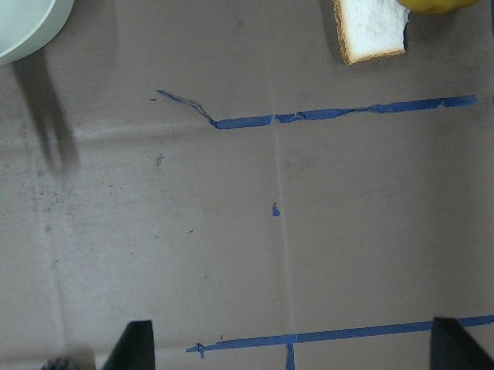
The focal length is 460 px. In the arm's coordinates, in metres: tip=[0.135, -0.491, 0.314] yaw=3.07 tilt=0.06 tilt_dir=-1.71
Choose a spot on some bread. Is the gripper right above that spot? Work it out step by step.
Bread: pixel (370, 20)
Going straight down, the gripper lands at: (268, 205)
Gap right in the picture ≈ 0.104 m
Gap up in the picture ≈ 0.183 m
Picture right, in the arm's axes = (cos(yaw), sin(yaw)) = (cos(3.07), sin(3.07)) = (-0.997, 0.072)
Picture up, in the arm's axes = (-sin(yaw), cos(yaw)) = (-0.072, -0.997)
Move = gap right × picture right + gap up × picture up = 0.104 × (-0.997, 0.072) + 0.183 × (-0.072, -0.997) = (-0.117, -0.175) m
Goal = tip + move = (0.135, -0.491) + (-0.117, -0.175) = (0.018, -0.666) m
Distance to move = √((-0.117)² + (-0.175)²) = 0.211 m
Lined up (within 0.02 m)? 0.211 ≥ 0.02, so no
